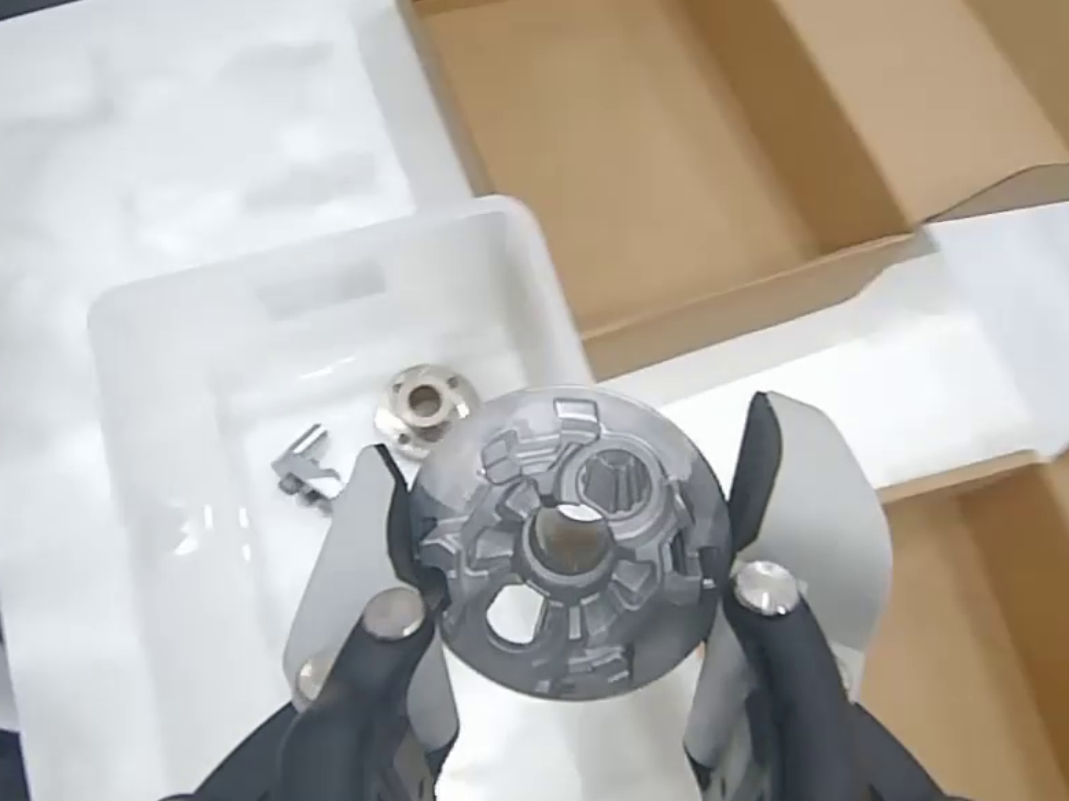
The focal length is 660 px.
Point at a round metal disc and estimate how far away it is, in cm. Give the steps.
Position in the image: (577, 554)
Edges: (555, 388), (591, 699)
Apparent span = √((591 - 555)² + (699 - 388)²) = 313 px
Actual span ≈ 5.3 cm
Depth = focal length · actual span / apparent span = 660 · 5.3 / 313 = 11.2 cm
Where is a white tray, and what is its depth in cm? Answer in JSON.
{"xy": [154, 460], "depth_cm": 33.0}
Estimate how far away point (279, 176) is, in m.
0.397
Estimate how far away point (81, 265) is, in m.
0.371
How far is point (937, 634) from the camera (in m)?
0.363
